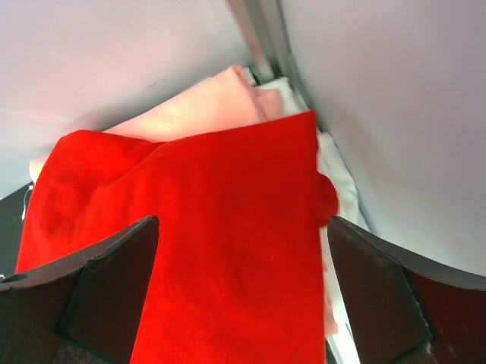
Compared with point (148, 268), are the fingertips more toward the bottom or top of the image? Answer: top
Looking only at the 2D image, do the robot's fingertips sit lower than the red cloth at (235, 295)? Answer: no
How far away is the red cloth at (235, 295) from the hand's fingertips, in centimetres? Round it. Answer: 6
